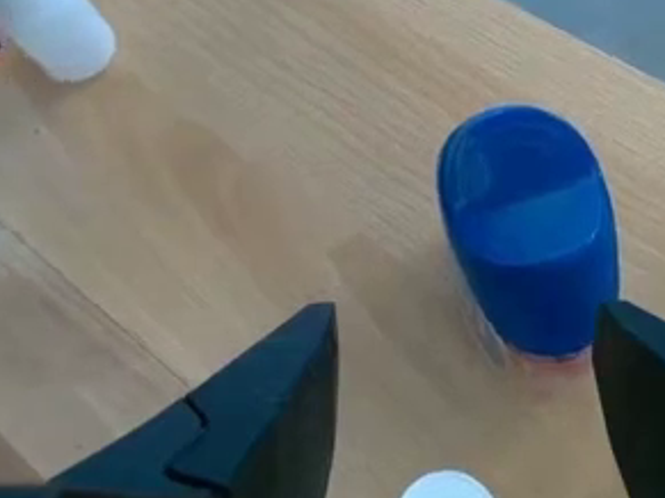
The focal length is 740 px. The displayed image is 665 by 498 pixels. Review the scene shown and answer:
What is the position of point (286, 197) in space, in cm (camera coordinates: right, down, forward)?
(-1.7, -2.0, 28.9)

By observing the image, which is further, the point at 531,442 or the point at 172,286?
the point at 172,286

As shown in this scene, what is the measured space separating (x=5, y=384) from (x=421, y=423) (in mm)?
299

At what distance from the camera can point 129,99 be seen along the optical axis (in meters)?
0.32

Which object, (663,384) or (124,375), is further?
(124,375)

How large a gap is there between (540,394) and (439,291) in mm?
49

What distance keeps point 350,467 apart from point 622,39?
1.31m

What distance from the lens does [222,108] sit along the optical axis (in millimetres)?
309

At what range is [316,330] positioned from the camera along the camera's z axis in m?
0.10

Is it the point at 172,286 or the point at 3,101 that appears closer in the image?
the point at 172,286

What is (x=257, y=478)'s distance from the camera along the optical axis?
6.7 cm

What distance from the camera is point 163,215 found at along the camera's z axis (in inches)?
11.69

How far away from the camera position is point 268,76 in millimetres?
310

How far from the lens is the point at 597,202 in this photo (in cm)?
17.0

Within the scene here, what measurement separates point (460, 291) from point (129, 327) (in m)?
0.12

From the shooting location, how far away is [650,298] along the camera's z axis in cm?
24.5

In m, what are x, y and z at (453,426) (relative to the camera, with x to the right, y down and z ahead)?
(0.041, 0.059, 0.246)
